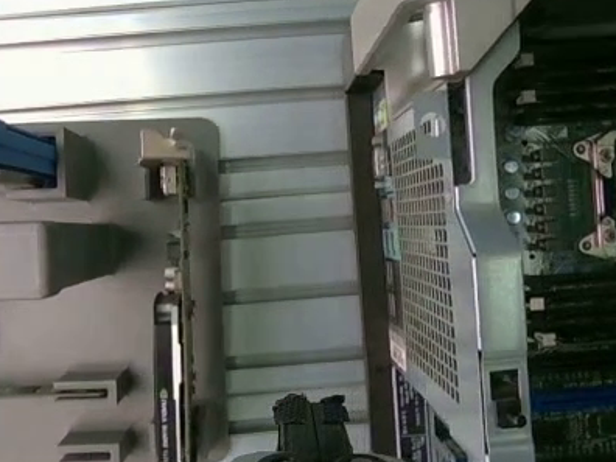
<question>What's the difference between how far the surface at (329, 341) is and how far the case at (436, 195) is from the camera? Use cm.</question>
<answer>13.1</answer>
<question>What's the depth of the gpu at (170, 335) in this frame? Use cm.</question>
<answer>28.8</answer>
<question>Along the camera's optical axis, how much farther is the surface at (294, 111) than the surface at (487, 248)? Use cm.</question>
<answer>16.2</answer>
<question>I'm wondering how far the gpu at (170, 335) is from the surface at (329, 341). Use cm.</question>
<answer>11.8</answer>
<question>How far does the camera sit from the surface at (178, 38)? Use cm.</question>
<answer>36.7</answer>
